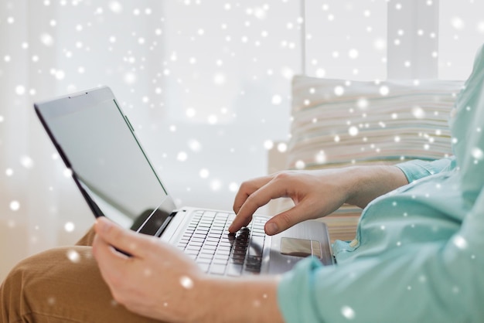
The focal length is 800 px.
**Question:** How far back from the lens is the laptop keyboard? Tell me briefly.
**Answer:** Close to 106.2 cm.

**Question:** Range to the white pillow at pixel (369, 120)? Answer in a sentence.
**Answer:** It's roughly 140.6 cm from the lens.

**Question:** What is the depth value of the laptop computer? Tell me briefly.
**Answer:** Somewhere near 115.3 cm.

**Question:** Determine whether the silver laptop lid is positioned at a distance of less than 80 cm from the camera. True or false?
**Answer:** False

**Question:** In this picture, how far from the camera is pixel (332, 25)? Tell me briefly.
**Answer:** About 185.6 cm from the camera.

